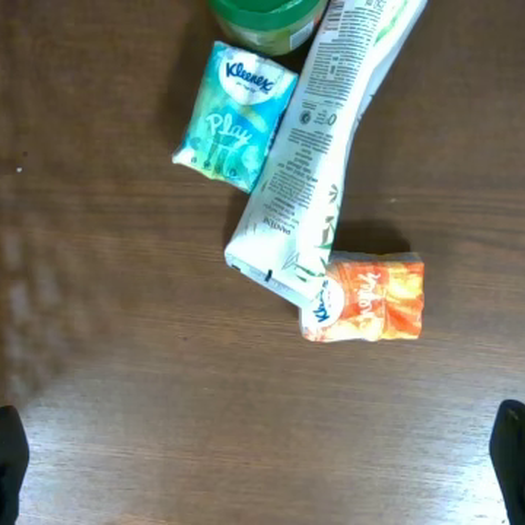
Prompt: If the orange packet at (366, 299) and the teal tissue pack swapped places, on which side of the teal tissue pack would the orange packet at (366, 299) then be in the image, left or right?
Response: left

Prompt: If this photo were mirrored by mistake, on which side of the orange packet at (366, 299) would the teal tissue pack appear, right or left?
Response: right

